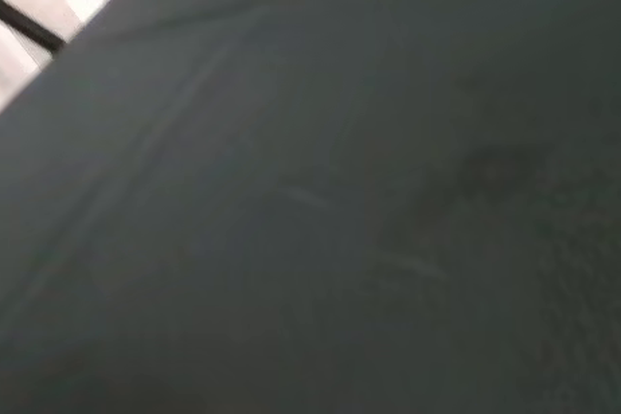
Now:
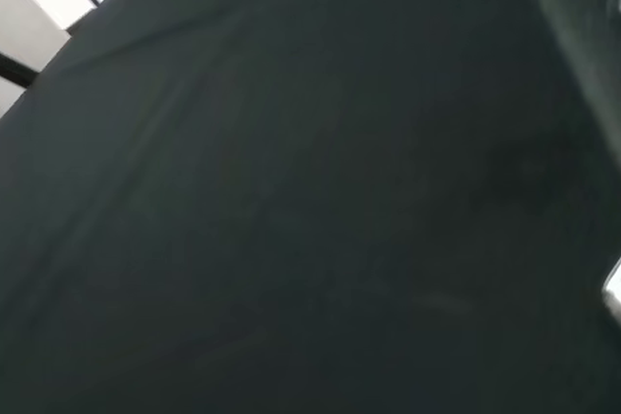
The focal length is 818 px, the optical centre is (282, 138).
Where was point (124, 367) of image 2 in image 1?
[156, 297]
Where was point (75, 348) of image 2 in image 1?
[113, 281]
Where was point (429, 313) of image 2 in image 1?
[403, 272]
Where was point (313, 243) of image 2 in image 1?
[316, 214]
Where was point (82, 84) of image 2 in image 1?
[110, 56]
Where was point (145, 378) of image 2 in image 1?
[174, 306]
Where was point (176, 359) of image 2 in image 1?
[200, 294]
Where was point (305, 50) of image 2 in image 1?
[317, 52]
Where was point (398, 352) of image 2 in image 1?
[377, 299]
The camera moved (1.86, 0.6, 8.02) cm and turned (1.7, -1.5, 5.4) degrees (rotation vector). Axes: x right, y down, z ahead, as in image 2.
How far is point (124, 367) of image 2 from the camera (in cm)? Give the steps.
Match in image 1: (156, 297)
Lens distortion: small
With the camera's turn undone = (156, 297) rotated by (-1.7, 1.5, -5.4) degrees = (194, 332)
Shift in x = 194 - 124 = 70 px
Pixels from centre = 194 - 282 = -88 px
Depth = (focal length * move right - pixels from centre * move ahead) / shift = (818 * 1.86 - (-88) * 8.02) / 70 = (1521.48 - (-705.76)) / 70 = 2227.24 / 70 = 31.8 cm
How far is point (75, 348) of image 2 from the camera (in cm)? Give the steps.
Match in image 1: (113, 281)
Lens distortion: small
With the camera's turn undone = (113, 281) rotated by (-1.7, 1.5, -5.4) degrees = (150, 320)
Shift in x = 150 - 75 = 75 px
Pixels from centre = 150 - 282 = -132 px
Depth = (focal length * move right - pixels from centre * move ahead) / shift = (818 * 1.86 - (-132) * 8.02) / 75 = (1521.48 - (-1058.64)) / 75 = 2580.12 / 75 = 34.4 cm
